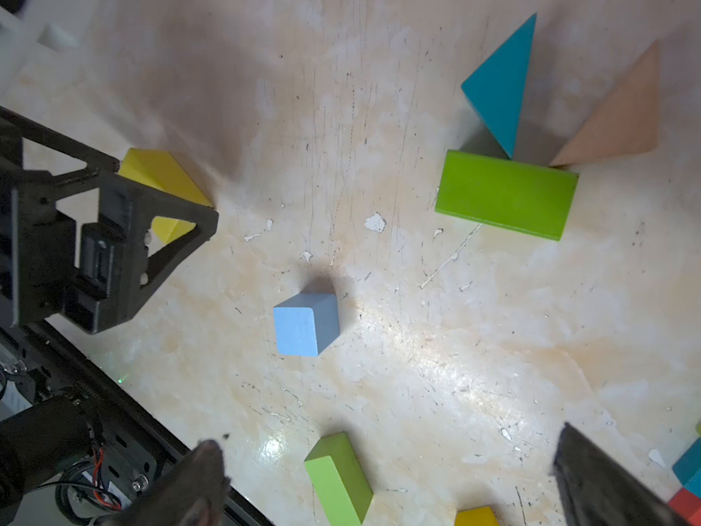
please estimate depth for the point at (147,332)
In inches, please. Answer: 12.9 inches.
does the point at (372,366) sit closer to the lens than the point at (678,330) does
Answer yes or no. Answer: No.
Which one is deeper in the image, the point at (175,45) or the point at (497,504)? Answer: The point at (175,45).
Using depth, how far is the point at (497,504) from the point at (175,45) in inches? Answer: 14.4 inches.
